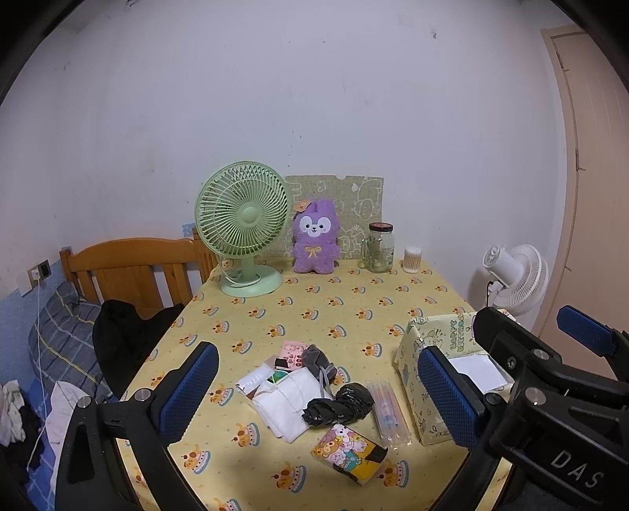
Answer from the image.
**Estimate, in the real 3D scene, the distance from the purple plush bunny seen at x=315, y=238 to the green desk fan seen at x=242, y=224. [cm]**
26.0

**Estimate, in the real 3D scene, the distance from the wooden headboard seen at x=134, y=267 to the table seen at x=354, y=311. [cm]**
85.7

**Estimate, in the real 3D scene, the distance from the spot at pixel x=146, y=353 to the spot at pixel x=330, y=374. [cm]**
74.1

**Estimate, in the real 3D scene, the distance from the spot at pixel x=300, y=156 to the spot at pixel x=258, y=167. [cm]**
27.4

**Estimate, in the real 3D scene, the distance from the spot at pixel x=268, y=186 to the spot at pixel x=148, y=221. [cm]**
57.3

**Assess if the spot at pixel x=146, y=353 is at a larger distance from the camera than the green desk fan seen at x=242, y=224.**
Yes.

